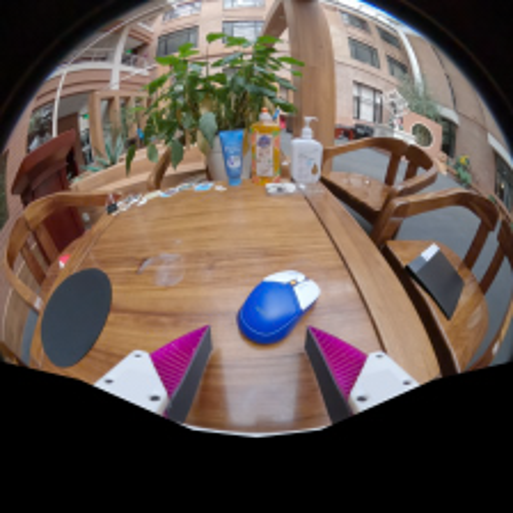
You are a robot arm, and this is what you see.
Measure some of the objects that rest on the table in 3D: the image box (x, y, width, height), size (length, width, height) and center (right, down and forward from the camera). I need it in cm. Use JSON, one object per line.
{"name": "blue and white computer mouse", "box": [238, 270, 83, 74], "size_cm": [9.8, 5.3, 4.1], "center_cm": [2.6, 5.4, 21.3]}

